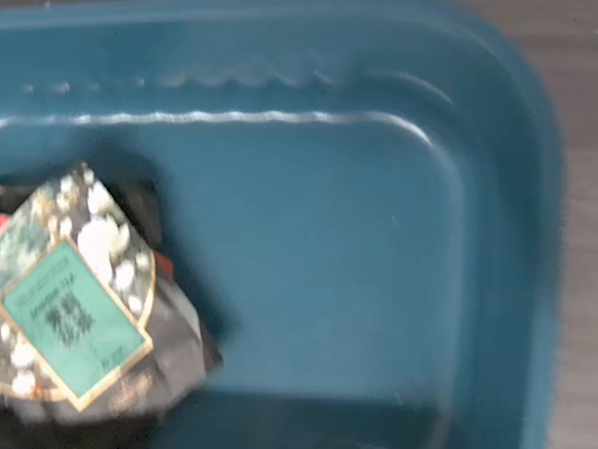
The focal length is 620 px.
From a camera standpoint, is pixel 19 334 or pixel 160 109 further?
pixel 160 109

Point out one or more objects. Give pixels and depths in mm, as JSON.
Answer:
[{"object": "storage box", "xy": [183, 7], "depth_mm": 189}]

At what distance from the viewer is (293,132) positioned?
0.245 m

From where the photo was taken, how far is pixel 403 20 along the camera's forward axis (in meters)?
0.182

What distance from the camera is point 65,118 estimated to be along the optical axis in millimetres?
254

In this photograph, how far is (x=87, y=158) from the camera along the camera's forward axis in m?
0.254

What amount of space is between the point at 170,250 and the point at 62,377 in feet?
0.209

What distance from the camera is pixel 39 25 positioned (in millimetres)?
196

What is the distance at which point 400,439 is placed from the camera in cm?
23.2

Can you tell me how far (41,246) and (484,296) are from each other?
16.3cm

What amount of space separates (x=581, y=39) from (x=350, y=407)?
0.479 feet

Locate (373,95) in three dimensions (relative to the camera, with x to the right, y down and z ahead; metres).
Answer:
(0.024, -0.041, 0.232)

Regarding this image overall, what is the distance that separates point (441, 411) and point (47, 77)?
18.6 cm

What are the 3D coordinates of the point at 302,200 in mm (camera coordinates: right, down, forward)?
(-1, -7, 244)

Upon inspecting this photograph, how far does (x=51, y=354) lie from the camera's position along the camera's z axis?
222mm

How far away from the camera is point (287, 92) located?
9.23 inches
